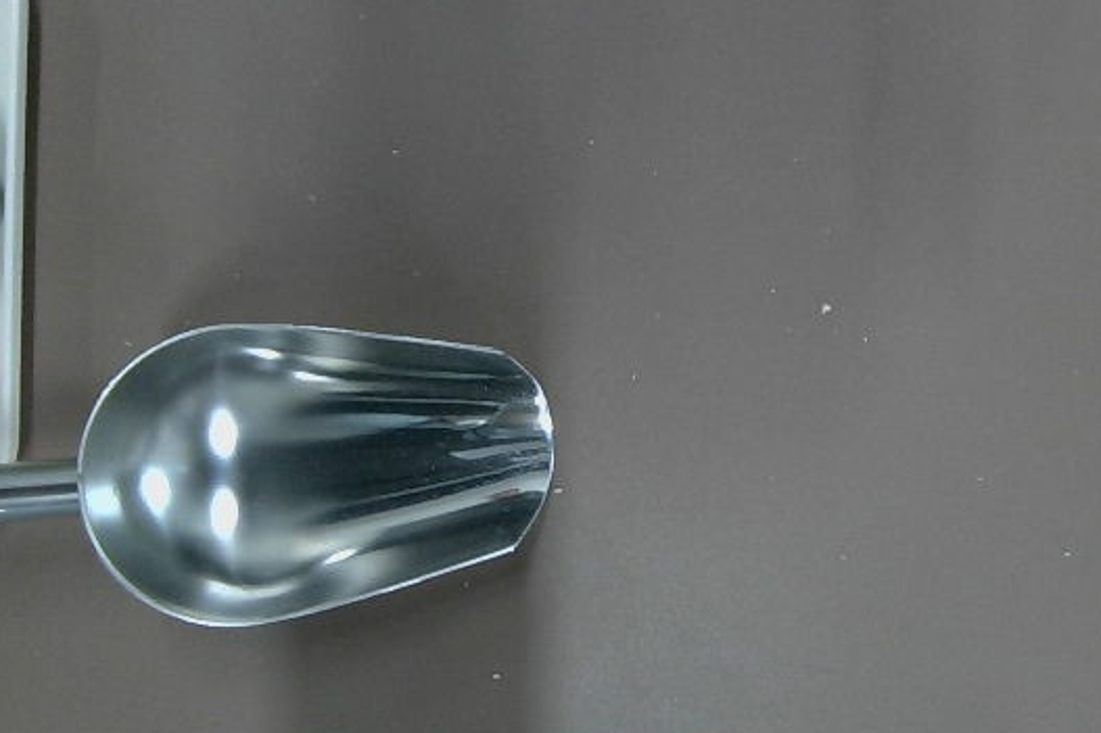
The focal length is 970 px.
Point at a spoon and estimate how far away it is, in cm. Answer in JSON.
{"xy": [272, 473], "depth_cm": 32.1}
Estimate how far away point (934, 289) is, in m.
0.332
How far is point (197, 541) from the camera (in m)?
0.314
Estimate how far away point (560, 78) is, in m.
0.335
